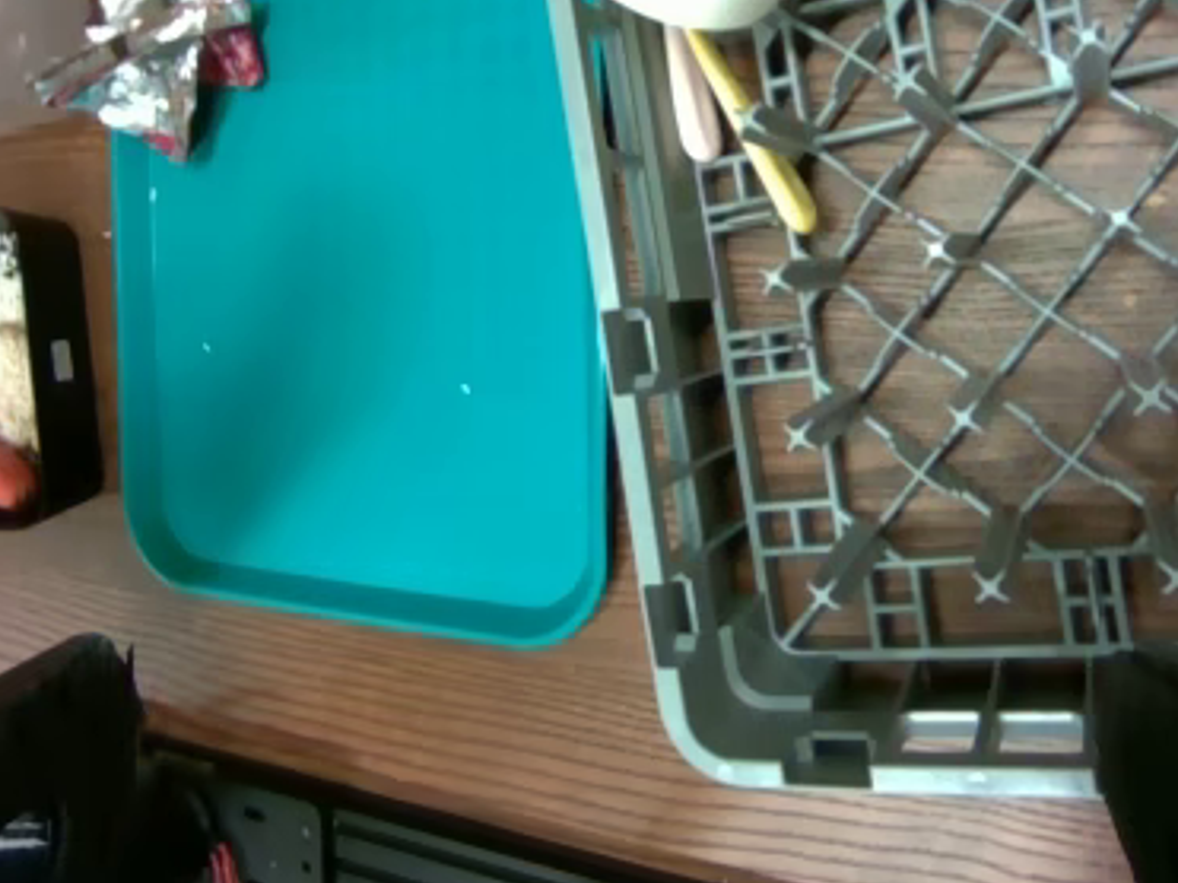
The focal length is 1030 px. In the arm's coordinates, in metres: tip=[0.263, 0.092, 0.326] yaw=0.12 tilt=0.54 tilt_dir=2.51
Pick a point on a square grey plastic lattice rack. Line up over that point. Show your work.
Square grey plastic lattice rack: at (989, 411)
Where the gripper would land: (961, 357)
Gap right in the picture ~ 0.011 m
Gap up in the picture ~ -0.020 m
Picture right, in the arm's axes = (cos(yaw), sin(yaw)) = (cos(0.12), sin(0.12)) = (0.993, 0.120)
Picture up, in the arm's axes = (-sin(yaw), cos(yaw)) = (-0.120, 0.993)
Move = gap right * picture right + gap up * picture up = 0.011 * (0.993, 0.120) + (-0.020) * (-0.120, 0.993) = (0.013, -0.019) m
Target = tip + move = (0.263, 0.092) + (0.013, -0.019) = (0.276, 0.073) m
Length of the move = sqrt(0.013**2 + (-0.019)**2) = 0.023 m
Lined up before moving (within 0.02 m)? 0.023 >= 0.02, so no
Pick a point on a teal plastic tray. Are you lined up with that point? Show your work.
Teal plastic tray: at (360, 379)
Where the gripper would land: (961, 357)
Gap right in the picture ~ -0.291 m
Gap up in the picture ~ -0.027 m
Picture right, in the arm's axes = (cos(yaw), sin(yaw)) = (cos(0.12), sin(0.12)) = (0.993, 0.120)
Picture up, in the arm's axes = (-sin(yaw), cos(yaw)) = (-0.120, 0.993)
Move = gap right * picture right + gap up * picture up = -0.291 * (0.993, 0.120) + (-0.027) * (-0.120, 0.993) = (-0.286, -0.062) m
Target = tip + move = (0.263, 0.092) + (-0.286, -0.062) = (-0.023, 0.030) m
Length of the move = sqrt((-0.286)**2 + (-0.062)**2) = 0.293 m
Lined up (within 0.02 m)? 0.293 >= 0.02, so no
